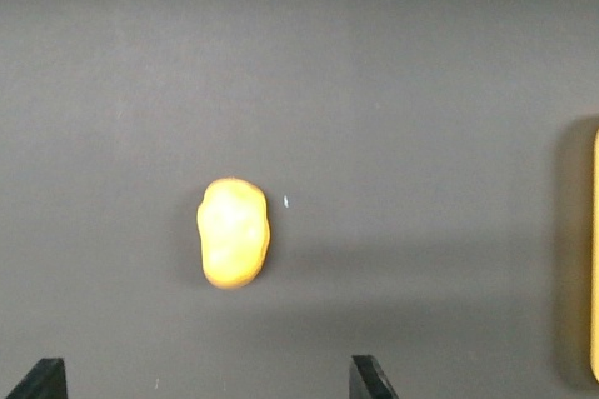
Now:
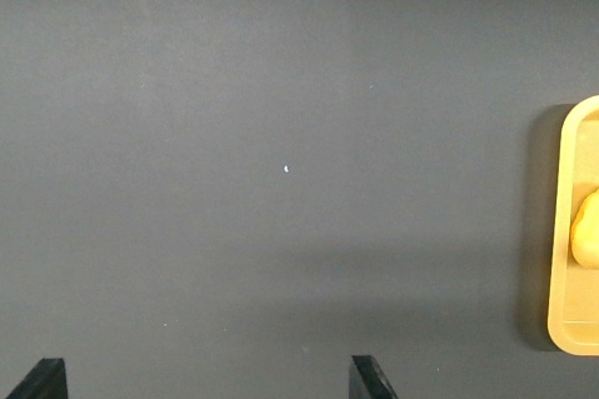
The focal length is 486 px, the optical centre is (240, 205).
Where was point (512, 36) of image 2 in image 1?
[532, 43]
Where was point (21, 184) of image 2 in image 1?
out of view
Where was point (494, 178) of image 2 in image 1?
[521, 201]
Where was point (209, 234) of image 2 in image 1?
[202, 279]
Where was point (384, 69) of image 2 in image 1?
[391, 85]
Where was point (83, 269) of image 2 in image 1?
[60, 325]
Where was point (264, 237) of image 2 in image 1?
[264, 279]
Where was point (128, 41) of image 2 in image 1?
[100, 66]
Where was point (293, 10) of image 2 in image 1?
[285, 24]
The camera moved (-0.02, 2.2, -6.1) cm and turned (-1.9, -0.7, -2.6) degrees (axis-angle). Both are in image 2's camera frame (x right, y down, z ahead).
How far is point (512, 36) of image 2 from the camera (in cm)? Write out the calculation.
In image 1: (532, 43)
Lens distortion: small
Without the rotation = (532, 43) rotated by (1.9, 0.7, 2.6) degrees = (551, 37)
Parallax in x = 551 - 512 = 39 px
Pixels from centre = 551 - 240 = 311 px
Depth = (focal length × move right - pixels from centre × move ahead) / parallax = (486 × (-0.02) - 311 × (-6.1)) / 39 = (-9.72 - (-1897.1)) / 39 = 1887.38 / 39 = 48.4 cm
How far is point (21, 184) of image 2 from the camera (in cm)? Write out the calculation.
In image 1: out of view, so can't triangulate
Depth ≈ 52.6 cm
